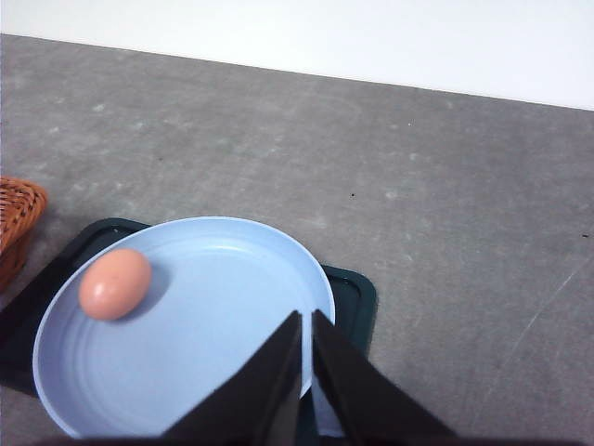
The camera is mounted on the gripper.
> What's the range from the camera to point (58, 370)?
roughly 273 mm
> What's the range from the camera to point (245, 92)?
roughly 626 mm
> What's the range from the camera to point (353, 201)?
roughly 440 mm
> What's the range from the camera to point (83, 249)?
roughly 370 mm
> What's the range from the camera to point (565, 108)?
roughly 609 mm
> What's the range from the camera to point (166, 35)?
roughly 703 mm
